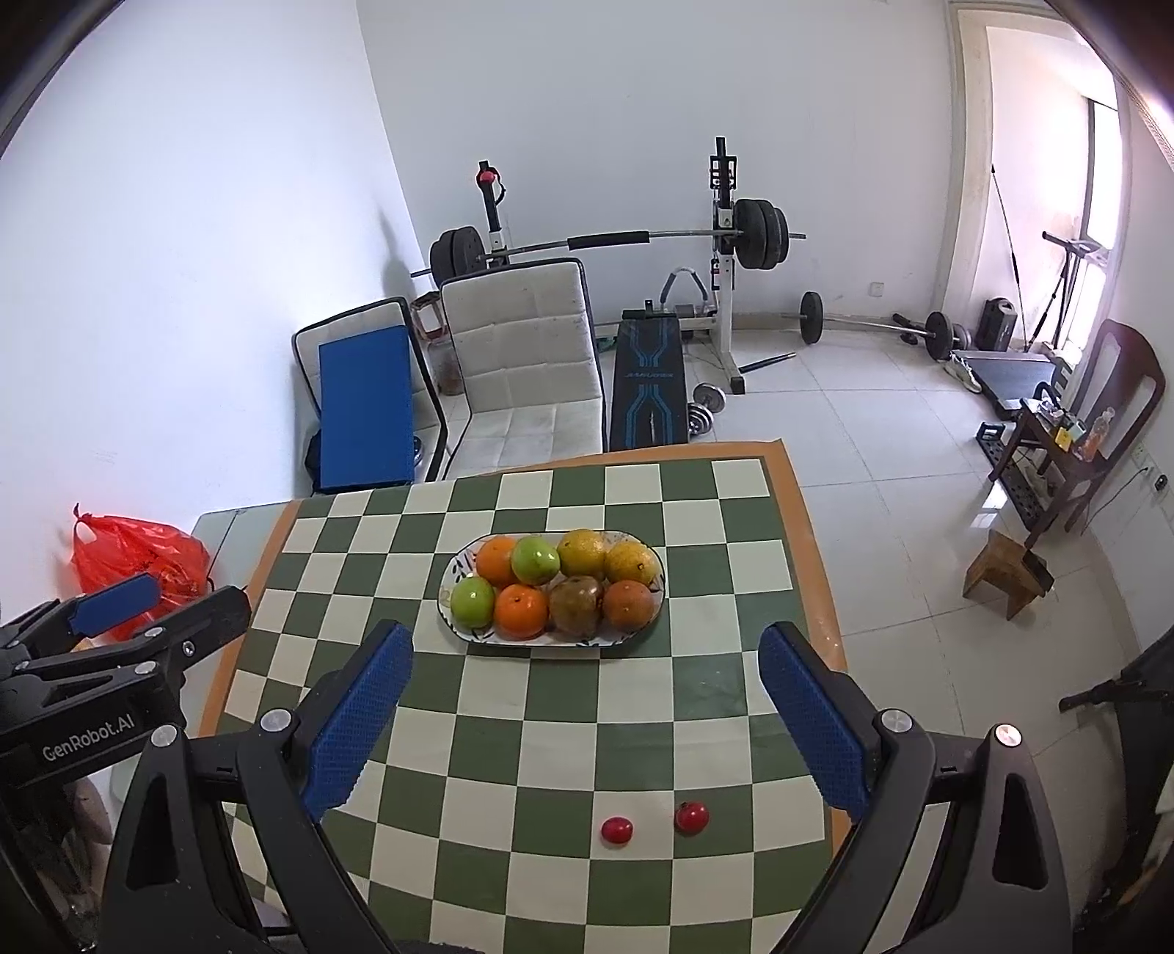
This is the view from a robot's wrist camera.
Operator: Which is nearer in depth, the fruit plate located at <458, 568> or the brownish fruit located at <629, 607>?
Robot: The brownish fruit
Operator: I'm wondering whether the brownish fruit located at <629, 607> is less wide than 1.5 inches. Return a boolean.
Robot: False
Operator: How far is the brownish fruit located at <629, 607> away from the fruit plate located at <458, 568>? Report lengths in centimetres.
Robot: 24.0 centimetres
